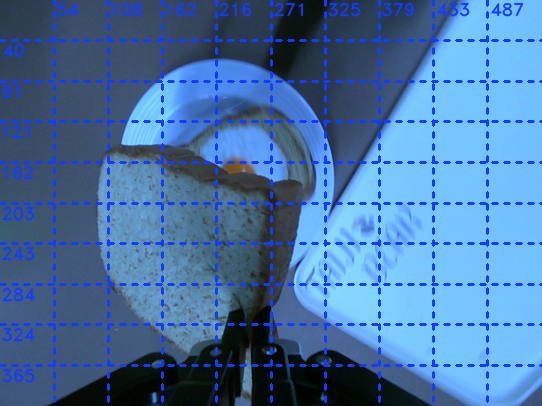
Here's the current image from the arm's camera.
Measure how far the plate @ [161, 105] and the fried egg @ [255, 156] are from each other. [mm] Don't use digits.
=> One hundred ten millimetres
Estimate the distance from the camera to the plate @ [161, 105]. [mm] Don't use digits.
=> Three hundred seventeen millimetres
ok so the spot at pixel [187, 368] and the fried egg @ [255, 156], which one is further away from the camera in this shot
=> The fried egg @ [255, 156]
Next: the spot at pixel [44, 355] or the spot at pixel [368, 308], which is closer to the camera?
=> The spot at pixel [368, 308]
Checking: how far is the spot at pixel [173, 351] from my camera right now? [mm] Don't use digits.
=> Four hundred twenty millimetres
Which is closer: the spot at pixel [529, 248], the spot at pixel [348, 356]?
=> The spot at pixel [529, 248]
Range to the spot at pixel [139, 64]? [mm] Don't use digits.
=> Three hundred forty-one millimetres
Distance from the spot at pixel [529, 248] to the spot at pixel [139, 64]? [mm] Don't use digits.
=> Four hundred twenty-seven millimetres
